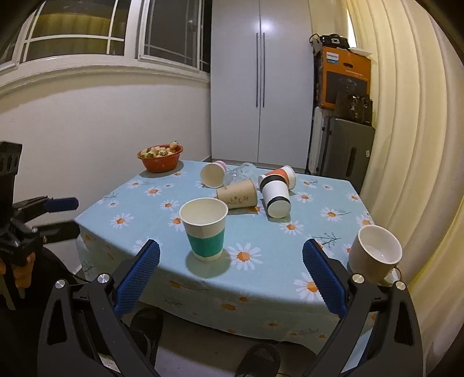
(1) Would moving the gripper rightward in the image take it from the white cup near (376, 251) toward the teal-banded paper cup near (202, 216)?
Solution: No.
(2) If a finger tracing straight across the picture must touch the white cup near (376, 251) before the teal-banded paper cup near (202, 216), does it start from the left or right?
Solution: Right.
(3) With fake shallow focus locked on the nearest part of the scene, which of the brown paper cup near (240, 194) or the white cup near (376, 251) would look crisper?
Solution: The white cup.
